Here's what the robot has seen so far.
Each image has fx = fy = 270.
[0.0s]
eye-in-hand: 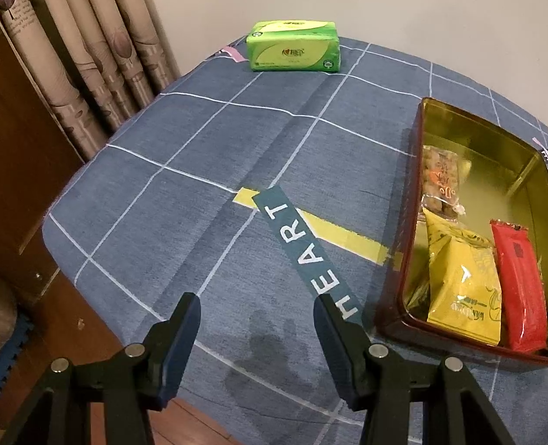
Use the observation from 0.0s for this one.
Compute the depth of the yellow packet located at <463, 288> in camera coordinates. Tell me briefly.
Maybe 13.0 cm.
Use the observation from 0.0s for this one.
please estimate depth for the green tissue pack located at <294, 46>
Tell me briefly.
Roughly 32.1 cm from the viewpoint.
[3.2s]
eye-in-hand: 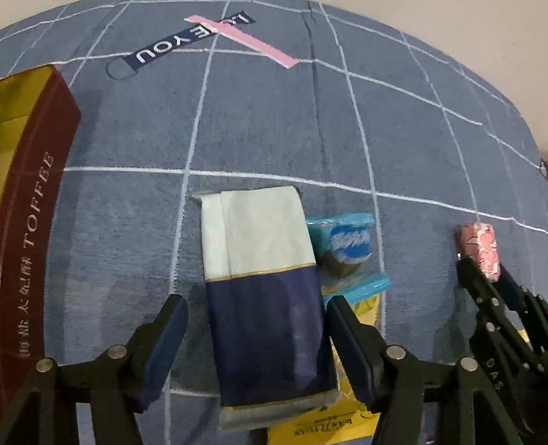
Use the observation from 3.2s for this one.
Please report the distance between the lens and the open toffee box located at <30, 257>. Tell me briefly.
10.2 cm.
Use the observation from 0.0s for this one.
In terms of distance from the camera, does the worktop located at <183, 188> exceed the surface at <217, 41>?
nope
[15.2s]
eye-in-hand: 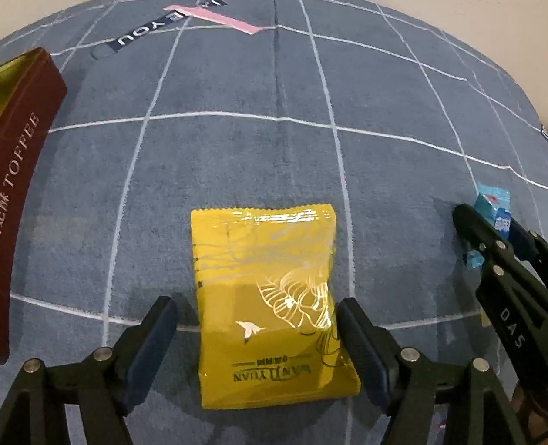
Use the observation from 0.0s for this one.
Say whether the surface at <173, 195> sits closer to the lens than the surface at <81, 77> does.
yep
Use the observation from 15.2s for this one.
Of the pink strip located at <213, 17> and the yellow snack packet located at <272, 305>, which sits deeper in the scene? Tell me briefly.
The pink strip, I'd say.
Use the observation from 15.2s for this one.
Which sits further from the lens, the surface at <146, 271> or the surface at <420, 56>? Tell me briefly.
The surface at <420, 56> is the farther one.
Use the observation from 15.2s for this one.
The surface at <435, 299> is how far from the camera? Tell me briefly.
The surface at <435, 299> sits about 13.5 cm away.
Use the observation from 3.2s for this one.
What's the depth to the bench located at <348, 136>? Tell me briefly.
It's 19.1 cm away.
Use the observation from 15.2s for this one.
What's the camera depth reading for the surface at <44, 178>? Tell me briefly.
Depth: 13.1 cm.
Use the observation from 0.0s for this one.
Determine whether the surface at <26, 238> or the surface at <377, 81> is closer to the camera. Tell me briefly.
The surface at <377, 81>, I think.
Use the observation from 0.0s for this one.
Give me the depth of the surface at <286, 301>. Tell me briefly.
Somewhere near 18.6 cm.
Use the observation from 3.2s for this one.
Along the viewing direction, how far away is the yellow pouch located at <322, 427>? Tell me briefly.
About 10.8 cm.
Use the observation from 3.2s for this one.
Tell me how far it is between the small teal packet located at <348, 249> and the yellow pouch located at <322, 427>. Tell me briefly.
I'd say 9.7 cm.
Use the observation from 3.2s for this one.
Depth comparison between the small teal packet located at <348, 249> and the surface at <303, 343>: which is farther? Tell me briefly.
The small teal packet located at <348, 249> lies farther out.
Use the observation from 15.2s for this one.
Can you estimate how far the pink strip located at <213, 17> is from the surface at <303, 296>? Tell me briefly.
About 27.2 cm apart.
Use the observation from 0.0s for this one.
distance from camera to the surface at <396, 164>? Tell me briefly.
24.7 cm, roughly.
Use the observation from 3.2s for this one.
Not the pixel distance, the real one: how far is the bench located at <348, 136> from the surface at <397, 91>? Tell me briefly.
10.3 cm
